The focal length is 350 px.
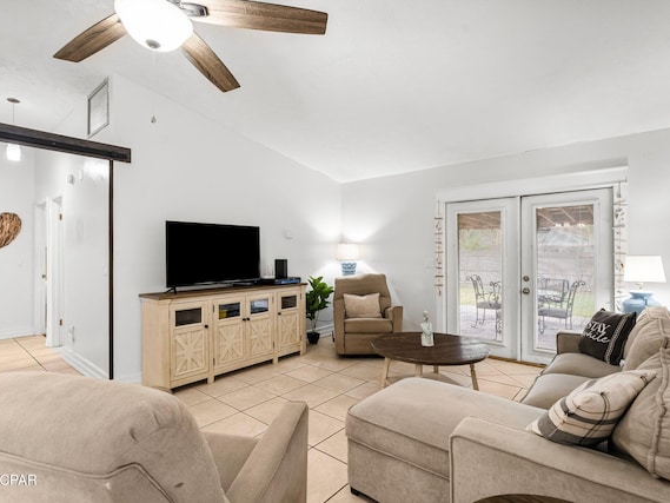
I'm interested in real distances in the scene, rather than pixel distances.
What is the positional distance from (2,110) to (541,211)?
6.23 metres

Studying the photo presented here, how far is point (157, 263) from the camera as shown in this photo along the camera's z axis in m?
3.46

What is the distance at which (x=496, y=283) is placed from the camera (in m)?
4.21

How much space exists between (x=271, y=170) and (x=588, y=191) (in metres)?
3.56

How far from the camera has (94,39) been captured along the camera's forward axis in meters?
1.94

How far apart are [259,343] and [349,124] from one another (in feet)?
8.35

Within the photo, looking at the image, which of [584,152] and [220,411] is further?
[584,152]

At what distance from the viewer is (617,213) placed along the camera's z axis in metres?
3.43

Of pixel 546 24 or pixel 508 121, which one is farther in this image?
pixel 508 121

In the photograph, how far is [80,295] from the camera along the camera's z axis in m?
3.77

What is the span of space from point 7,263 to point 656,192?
7.77 m

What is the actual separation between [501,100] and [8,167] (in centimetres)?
643

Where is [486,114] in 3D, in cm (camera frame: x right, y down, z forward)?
(139, -126, 328)

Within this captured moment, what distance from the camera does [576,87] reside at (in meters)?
2.74

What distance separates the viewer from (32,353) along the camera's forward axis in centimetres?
430

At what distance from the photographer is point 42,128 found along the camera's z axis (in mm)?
4687

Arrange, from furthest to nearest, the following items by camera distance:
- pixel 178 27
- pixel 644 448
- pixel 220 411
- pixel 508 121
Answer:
pixel 508 121, pixel 220 411, pixel 178 27, pixel 644 448

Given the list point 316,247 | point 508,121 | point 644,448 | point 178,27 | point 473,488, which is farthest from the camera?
point 316,247

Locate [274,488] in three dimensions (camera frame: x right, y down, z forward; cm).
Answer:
(-19, 73, 109)

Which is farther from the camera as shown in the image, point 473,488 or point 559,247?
point 559,247

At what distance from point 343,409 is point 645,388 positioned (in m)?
2.09

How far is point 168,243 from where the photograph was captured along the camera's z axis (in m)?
3.32

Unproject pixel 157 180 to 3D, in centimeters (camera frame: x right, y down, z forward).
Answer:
(-176, -70, 345)
